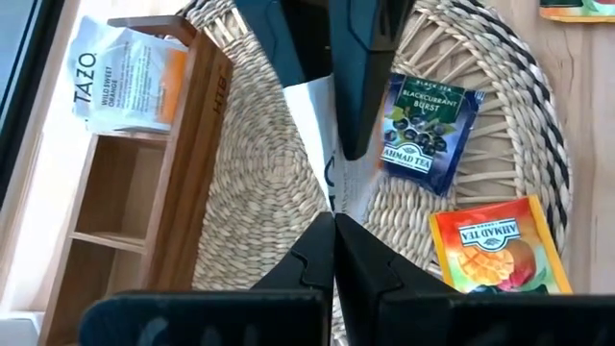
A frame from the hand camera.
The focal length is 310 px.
Turn the image upside down: which of the orange-and-white sachet at x=121, y=78 or the dark blackcurrant sachet at x=429, y=130 would now appear lower? -> the orange-and-white sachet
If I push the wooden box at x=125, y=192 from its right side, will it move toward the centre or away from the centre of the photo? -> away from the centre
Starting a slow downward pan at the top of the picture, which would a viewer see before the other: the orange-and-white sachet at x=121, y=78 or the dark blackcurrant sachet at x=429, y=130? -> the orange-and-white sachet
Listing the dark blackcurrant sachet at x=429, y=130 and the orange-and-white sachet at x=121, y=78 by position from left to right, someone accidentally reversed the order. Which ended up first, the orange-and-white sachet at x=121, y=78 or the dark blackcurrant sachet at x=429, y=130? -> the dark blackcurrant sachet
